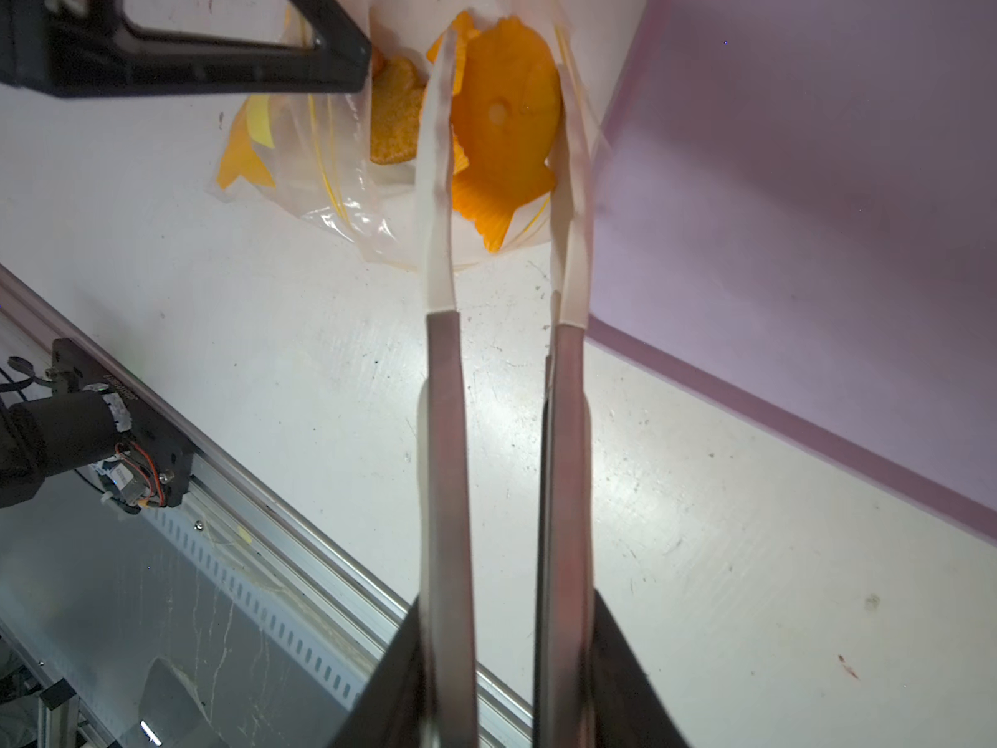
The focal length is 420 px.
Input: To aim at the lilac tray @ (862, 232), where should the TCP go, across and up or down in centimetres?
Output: right by 14.3, then up by 5.9
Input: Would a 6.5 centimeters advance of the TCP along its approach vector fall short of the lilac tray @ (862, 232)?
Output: yep
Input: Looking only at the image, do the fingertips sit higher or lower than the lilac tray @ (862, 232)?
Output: lower
